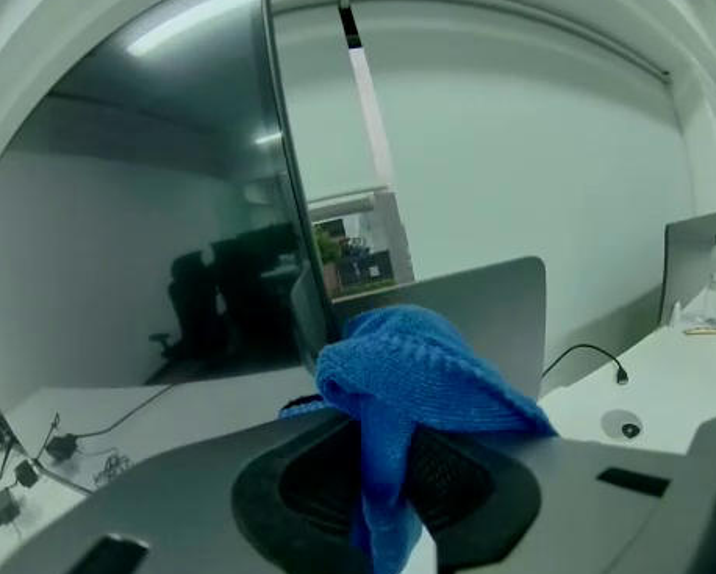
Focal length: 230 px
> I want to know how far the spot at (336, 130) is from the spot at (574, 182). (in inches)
26.8 in
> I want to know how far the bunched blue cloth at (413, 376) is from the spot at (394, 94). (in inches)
24.3 in
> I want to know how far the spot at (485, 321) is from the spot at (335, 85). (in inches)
23.0 in
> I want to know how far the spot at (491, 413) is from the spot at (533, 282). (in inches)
9.8 in
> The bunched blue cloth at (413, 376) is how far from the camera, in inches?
3.1 in
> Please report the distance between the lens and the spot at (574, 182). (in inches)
19.7 in
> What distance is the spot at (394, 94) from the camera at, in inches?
18.0 in
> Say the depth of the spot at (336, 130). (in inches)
18.5 in
